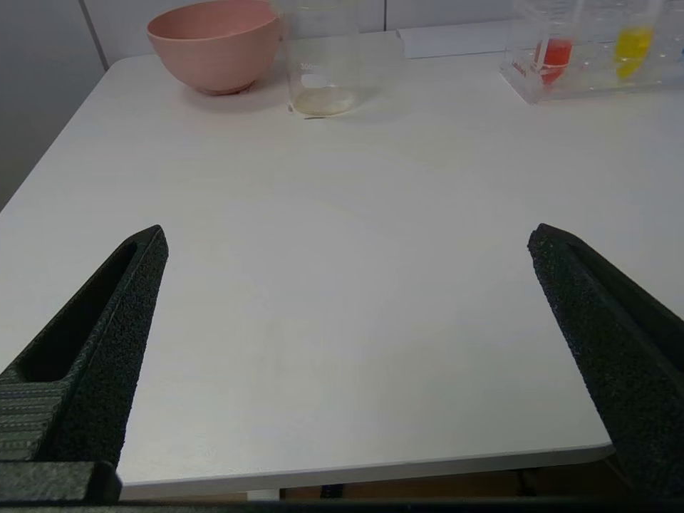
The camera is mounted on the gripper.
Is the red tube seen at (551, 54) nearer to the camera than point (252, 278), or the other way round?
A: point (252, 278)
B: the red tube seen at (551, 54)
A
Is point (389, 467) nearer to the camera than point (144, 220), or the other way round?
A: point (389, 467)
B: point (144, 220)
A
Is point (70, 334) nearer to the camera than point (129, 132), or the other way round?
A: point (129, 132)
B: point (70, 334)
B
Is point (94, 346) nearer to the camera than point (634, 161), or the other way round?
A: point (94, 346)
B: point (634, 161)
A
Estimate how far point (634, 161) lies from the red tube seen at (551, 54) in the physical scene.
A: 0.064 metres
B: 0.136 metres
B
